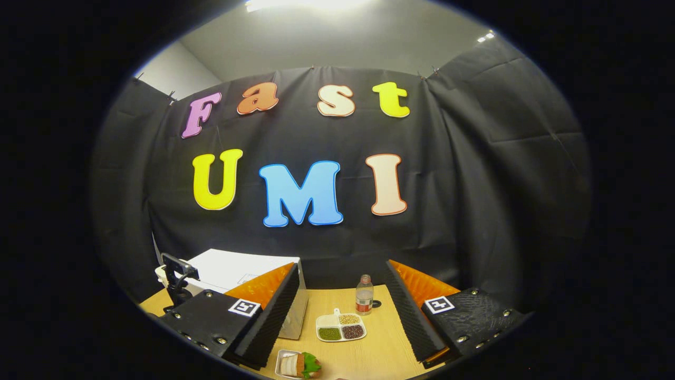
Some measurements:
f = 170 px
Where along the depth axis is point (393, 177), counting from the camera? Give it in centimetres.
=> Approximately 74.5 cm.
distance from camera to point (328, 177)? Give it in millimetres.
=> It's 724 mm away.
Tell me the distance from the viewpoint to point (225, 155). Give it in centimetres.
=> Maybe 65.1 cm.
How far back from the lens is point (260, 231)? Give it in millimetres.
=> Point (260, 231) sits about 681 mm away.
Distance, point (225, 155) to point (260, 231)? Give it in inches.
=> I'd say 17.3 in.
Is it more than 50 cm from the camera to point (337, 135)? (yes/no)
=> yes
